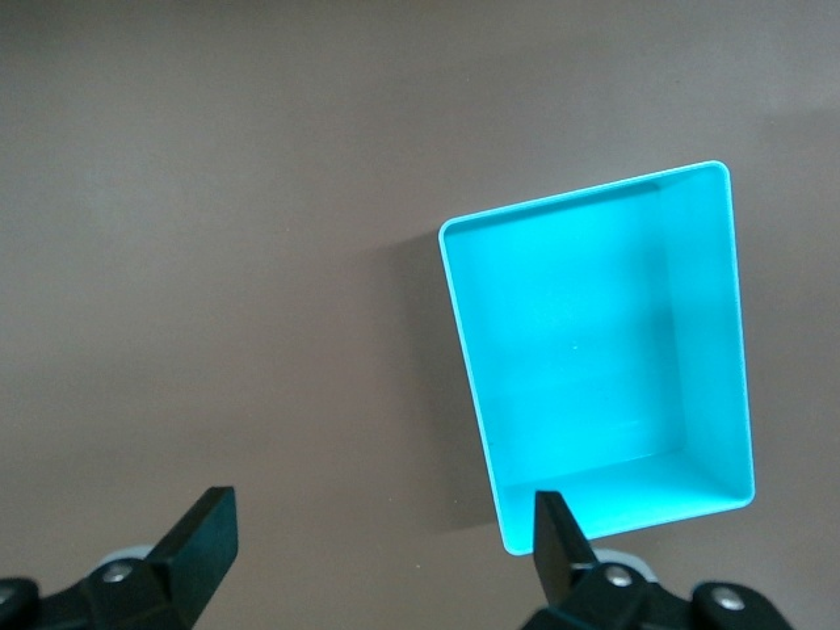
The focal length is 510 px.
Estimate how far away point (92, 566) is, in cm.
57.8
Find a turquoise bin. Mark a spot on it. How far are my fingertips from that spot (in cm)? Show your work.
Where the fingertips would meet: pixel (389, 502), depth ≈ 16.4 cm
Turquoise bin: pixel (596, 302), depth ≈ 52.9 cm
Forward = object depth - fingertip depth = 52.9 - 16.4 = 36.5 cm
Right of the fingertips ≈ 19.1 cm
Down from the fingertips ≈ -7.5 cm
Total distance = √(forward² + right² + down²) = √(36.5² + 19.1² + (-7.5)²) = 41.9 cm
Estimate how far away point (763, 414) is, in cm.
56.1
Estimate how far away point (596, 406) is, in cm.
55.2
